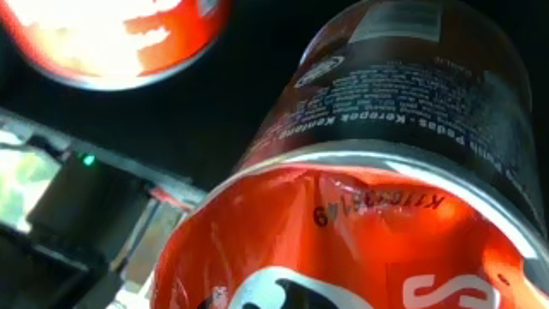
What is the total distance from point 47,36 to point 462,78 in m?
0.102

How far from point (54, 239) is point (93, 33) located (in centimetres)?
25.9

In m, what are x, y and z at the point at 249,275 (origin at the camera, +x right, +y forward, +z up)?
(-0.003, 0.077, -0.017)

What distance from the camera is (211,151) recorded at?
0.193 m

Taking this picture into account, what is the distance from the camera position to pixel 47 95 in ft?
0.644

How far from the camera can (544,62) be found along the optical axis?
16.6cm

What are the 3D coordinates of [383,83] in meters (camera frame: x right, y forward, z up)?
(0.019, 0.095, 0.012)

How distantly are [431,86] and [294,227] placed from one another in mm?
37

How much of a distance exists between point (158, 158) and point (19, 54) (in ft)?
0.177

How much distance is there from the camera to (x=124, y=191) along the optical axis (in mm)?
384

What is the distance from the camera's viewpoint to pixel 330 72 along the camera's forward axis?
10.6 cm

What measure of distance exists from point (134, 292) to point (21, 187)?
1.146 meters

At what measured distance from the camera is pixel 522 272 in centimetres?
6.8

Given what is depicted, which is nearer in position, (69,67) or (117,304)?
(69,67)

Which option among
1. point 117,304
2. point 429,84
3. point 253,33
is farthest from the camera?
point 117,304

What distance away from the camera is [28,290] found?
0.336 m

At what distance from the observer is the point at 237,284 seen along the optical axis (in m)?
0.078

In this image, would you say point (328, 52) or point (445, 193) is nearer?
point (445, 193)

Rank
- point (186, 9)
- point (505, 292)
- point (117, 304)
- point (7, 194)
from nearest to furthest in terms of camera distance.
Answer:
point (505, 292) < point (186, 9) < point (117, 304) < point (7, 194)

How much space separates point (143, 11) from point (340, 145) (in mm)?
80

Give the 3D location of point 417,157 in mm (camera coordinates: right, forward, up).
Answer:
(20, 75, 0)

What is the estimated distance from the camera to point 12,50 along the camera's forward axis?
18.7cm

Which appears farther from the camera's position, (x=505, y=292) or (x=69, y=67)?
(x=69, y=67)
